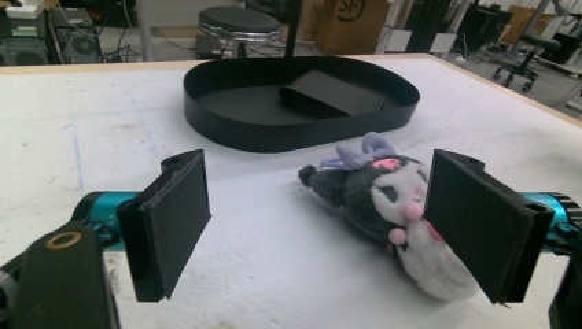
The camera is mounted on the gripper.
Is the spot at (417, 185) in front of the spot at (202, 91), as seen from the camera? Reply YES or NO. -> YES
So how far away from us is the spot at (369, 34) in this picture, in centimetres? Reply in plain English. -> In this image, the depth of the spot at (369, 34) is roughly 246.0 cm.
closest to cam between the spot at (69, 156) and the spot at (312, 139)? Reply in plain English. -> Of the two, the spot at (69, 156) and the spot at (312, 139), the one nearest the camera is the spot at (69, 156).
Length of the straight line joining the spot at (312, 139) and the spot at (575, 152), in centimetres? Reply in plain English. -> The spot at (312, 139) and the spot at (575, 152) are 37.1 cm apart.
